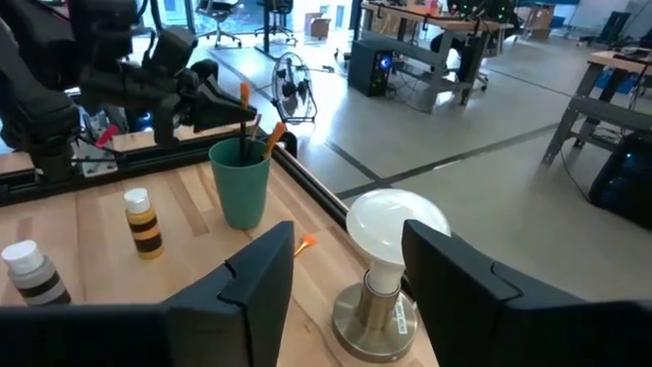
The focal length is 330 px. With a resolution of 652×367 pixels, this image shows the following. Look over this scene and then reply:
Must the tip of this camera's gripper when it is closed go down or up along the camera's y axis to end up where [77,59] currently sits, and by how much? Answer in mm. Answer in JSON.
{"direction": "up", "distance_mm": 161}

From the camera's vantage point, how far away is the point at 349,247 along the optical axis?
50.2cm

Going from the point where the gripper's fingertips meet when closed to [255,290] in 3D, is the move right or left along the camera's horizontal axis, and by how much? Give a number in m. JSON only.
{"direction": "left", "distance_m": 0.024}

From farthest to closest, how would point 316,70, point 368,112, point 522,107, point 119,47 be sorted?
point 316,70
point 522,107
point 368,112
point 119,47

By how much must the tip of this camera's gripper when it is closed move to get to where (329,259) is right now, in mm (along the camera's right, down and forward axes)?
(-2, 94, 368)

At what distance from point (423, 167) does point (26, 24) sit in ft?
7.669

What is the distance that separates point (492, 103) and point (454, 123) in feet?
3.010

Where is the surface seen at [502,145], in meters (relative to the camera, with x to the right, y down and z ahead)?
(1.563, -0.312, 2.870)

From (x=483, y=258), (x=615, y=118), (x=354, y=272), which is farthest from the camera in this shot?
(x=615, y=118)

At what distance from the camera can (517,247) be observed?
1.798m

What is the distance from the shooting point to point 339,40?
536.3cm

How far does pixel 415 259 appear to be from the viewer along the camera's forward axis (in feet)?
0.314

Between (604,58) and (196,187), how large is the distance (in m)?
2.621

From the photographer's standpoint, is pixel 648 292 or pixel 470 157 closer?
pixel 648 292

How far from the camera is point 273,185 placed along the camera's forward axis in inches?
24.45

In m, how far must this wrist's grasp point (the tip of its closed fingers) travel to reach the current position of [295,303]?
0.334

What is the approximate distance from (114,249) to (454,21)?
3.281 meters

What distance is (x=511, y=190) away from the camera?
7.488 feet

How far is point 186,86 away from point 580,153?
336.4cm

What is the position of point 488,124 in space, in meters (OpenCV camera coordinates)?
(1.607, -0.547, 3.209)

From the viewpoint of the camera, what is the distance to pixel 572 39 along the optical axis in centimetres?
581.6

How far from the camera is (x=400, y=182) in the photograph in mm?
2255

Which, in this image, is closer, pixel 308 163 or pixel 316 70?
pixel 308 163

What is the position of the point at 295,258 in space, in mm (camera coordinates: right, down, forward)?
(-39, 110, 474)

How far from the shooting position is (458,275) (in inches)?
2.82

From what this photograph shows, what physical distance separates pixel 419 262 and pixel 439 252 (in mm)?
13

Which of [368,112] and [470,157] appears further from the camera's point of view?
[368,112]
